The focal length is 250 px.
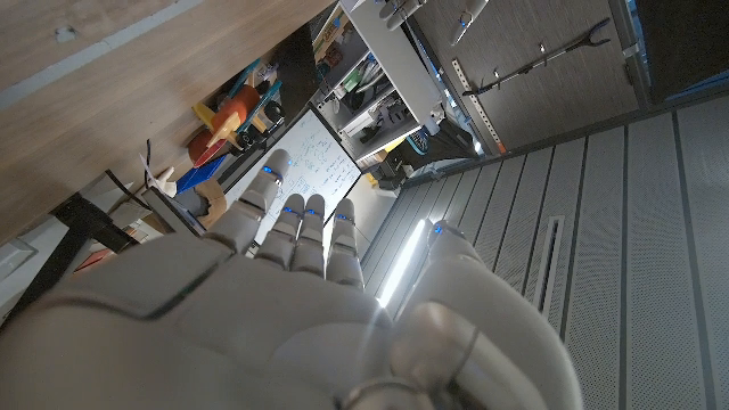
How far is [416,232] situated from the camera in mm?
2063

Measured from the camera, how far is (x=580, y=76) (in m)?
1.498

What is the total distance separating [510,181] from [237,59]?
6.380ft

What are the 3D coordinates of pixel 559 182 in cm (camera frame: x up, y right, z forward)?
(16.5, 126.2, 159.2)

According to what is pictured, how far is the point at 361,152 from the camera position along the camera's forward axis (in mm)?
2283

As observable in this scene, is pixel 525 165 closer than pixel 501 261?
No

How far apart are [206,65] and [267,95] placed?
0.282 m

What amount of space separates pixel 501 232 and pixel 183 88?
5.803 ft

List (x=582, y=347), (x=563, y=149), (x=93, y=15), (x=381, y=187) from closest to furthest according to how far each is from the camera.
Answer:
1. (x=93, y=15)
2. (x=582, y=347)
3. (x=563, y=149)
4. (x=381, y=187)

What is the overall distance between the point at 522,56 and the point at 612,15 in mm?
396

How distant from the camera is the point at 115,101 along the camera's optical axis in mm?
309

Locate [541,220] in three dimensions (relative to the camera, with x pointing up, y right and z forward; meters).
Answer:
(-0.052, 1.098, 1.524)

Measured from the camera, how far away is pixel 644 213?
118.8 centimetres

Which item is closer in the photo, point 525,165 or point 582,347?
point 582,347

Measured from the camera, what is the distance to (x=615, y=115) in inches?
60.66

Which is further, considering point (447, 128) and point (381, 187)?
point (381, 187)

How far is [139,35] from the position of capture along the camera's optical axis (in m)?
0.260

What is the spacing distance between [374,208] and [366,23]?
1502mm

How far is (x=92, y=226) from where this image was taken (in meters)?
0.432

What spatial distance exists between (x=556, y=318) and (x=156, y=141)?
1610 millimetres

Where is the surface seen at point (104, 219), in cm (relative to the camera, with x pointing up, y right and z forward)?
(-1.3, -44.8, 44.3)

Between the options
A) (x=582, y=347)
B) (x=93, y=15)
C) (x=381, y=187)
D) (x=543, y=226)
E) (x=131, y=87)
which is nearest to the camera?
(x=93, y=15)

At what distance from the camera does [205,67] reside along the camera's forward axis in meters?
0.418
